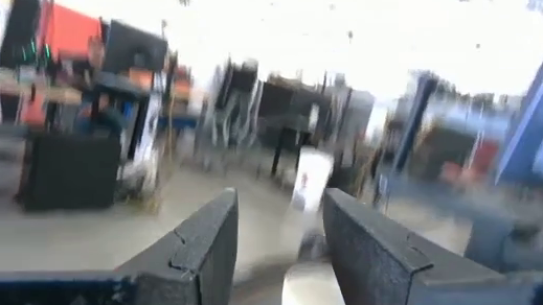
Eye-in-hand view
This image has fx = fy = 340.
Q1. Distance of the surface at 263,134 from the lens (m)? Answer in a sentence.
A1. I'd say 5.53 m.

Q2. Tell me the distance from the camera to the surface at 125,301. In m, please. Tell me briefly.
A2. 0.03 m or so.

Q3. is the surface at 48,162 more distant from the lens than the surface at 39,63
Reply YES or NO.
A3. NO

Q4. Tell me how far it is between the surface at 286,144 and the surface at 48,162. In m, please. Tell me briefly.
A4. Straight line: 3.72 m.

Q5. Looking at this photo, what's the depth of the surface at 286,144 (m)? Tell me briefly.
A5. Approximately 5.69 m.

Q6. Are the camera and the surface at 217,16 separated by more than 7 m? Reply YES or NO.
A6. NO

